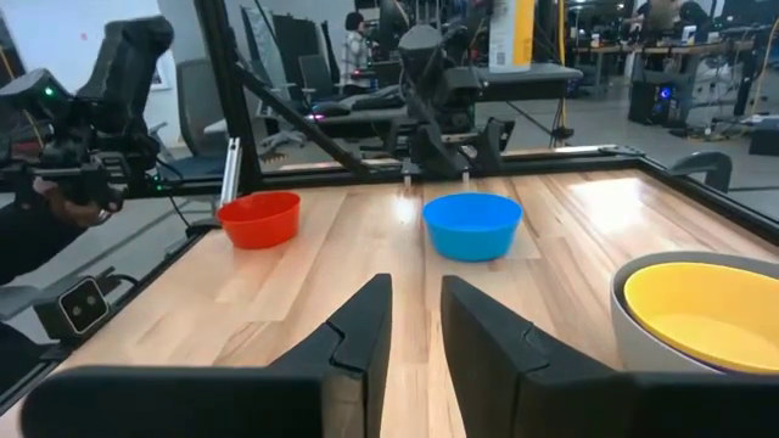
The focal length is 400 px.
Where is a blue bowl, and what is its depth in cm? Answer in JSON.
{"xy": [471, 219], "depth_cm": 52.4}
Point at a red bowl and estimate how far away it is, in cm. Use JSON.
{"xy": [274, 224], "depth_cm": 53.1}
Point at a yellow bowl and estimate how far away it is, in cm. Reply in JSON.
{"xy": [704, 304], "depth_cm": 31.7}
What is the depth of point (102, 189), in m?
0.458
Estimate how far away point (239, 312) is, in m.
0.410
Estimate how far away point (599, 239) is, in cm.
48.4
